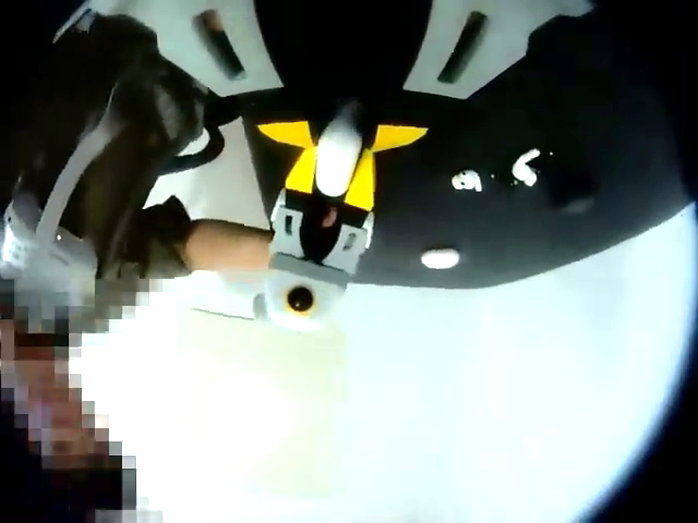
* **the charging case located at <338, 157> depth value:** 10.1 cm
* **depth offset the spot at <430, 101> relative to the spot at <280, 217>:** -11.9 cm
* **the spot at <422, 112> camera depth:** 7.0 cm
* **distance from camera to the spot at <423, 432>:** 61.3 cm
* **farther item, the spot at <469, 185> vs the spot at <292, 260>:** the spot at <292, 260>
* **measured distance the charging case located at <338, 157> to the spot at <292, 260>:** 13.6 cm
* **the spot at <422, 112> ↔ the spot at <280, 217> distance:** 14.0 cm
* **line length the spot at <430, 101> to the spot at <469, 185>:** 11.4 cm
